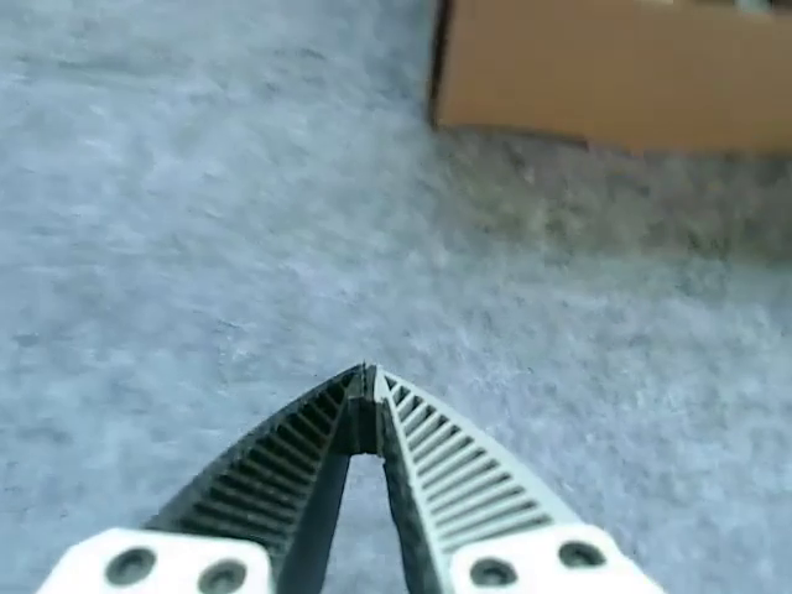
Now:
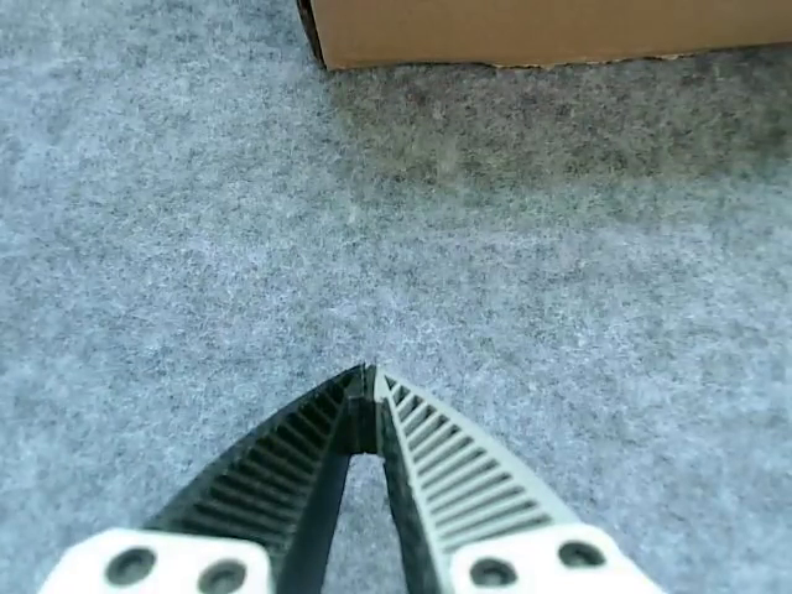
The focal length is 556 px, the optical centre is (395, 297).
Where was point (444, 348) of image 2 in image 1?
[509, 389]
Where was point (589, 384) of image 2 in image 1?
[644, 442]
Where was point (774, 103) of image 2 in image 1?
out of view
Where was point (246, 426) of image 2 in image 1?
hidden
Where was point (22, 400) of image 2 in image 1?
[118, 385]
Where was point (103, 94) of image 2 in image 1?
[233, 120]
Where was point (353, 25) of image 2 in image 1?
[469, 92]
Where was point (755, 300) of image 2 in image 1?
out of view
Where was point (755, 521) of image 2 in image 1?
out of view
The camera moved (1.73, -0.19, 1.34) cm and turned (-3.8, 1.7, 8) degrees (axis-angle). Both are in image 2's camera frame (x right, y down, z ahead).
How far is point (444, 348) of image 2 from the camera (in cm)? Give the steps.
Same point in image 1: (509, 389)
Lens distortion: small
With the camera's turn undone = (509, 389) rotated by (3.8, -1.7, -8) degrees = (500, 336)
Parallax in x = 500 - 444 = 56 px
Pixels from centre = 500 - 395 = 105 px
Depth = (focal length * move right - pixels from centre * move ahead) / parallax = (556 * 1.73 - 105 * 1.34) / 56 = (961.88 - 140.7) / 56 = 821.18 / 56 = 14.7 cm
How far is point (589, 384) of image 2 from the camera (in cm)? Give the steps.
Same point in image 1: (644, 442)
Lens distortion: small
With the camera's turn undone = (644, 442) rotated by (3.8, -1.7, -8) degrees = (636, 368)
Parallax in x = 636 - 589 = 47 px
Pixels from centre = 636 - 395 = 241 px
Depth = (focal length * move right - pixels from centre * move ahead) / parallax = (556 * 1.73 - 241 * 1.34) / 47 = (961.88 - 322.94) / 47 = 638.94 / 47 = 13.6 cm
